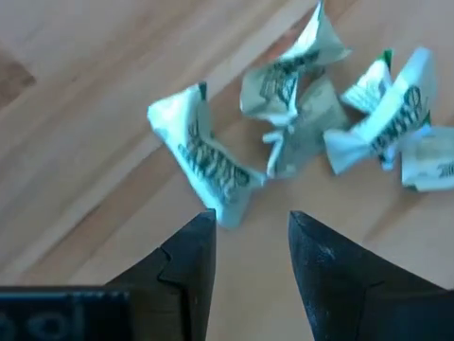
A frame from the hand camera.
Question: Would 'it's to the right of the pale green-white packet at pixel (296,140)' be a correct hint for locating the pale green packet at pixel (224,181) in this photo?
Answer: No

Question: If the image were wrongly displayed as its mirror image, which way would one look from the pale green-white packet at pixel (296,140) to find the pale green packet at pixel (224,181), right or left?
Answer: Right

